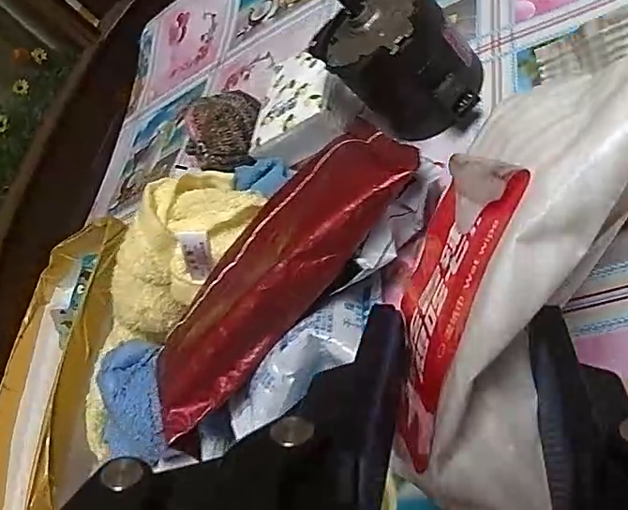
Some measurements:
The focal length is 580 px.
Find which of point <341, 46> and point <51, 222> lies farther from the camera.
Point <51, 222>.
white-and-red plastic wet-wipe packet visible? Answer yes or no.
Yes.
